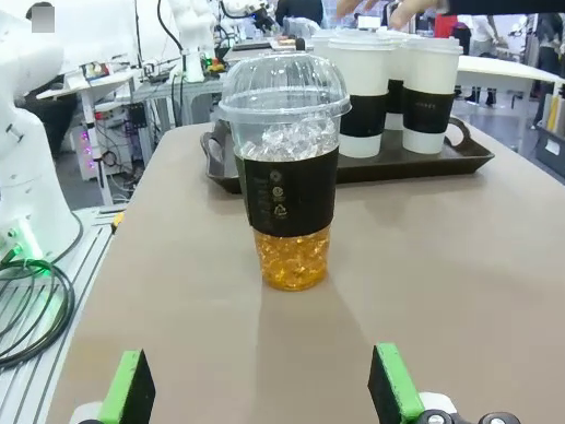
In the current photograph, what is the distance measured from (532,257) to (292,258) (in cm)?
21.1

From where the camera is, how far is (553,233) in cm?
31.5

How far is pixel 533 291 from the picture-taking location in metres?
0.259

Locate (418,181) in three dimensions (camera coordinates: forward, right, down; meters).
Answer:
(0.446, 0.158, -0.036)

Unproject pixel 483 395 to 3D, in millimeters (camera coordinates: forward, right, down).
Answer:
(192, 115, 104)

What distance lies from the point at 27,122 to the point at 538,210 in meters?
0.794

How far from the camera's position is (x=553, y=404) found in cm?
17.1

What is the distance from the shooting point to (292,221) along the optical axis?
0.801ft

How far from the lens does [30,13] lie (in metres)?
2.227

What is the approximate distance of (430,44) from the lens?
0.402 m

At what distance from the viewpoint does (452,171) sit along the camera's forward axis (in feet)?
1.483

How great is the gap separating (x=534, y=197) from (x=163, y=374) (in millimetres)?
403

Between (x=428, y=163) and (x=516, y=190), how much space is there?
10.8 centimetres

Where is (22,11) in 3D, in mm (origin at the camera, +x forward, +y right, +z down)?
(2266, -1951, -1532)

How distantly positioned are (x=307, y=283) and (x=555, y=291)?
0.193m

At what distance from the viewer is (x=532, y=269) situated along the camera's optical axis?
0.924 ft

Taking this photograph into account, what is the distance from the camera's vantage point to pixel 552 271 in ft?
0.888
